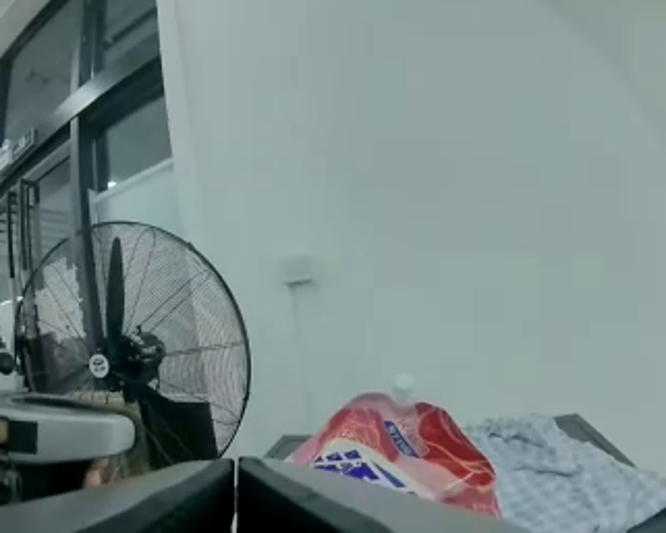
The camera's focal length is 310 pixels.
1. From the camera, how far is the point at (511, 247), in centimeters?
About 80.9 cm from the camera.
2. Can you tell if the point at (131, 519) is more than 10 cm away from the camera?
No
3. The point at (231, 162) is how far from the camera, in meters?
Maybe 0.973 m.
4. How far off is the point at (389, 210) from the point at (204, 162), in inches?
About 24.5 in apart.
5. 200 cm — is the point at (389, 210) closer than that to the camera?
Yes
